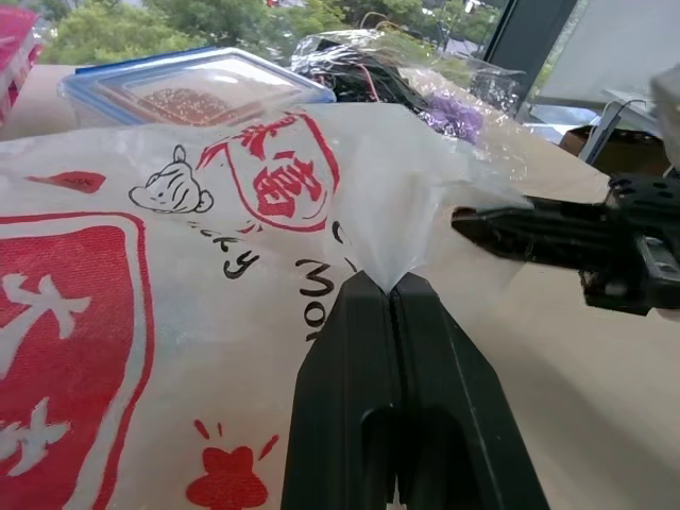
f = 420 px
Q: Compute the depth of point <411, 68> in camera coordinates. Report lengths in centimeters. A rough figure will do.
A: 55
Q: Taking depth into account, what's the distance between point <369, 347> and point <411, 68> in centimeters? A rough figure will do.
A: 55
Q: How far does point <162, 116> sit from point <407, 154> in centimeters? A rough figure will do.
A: 22
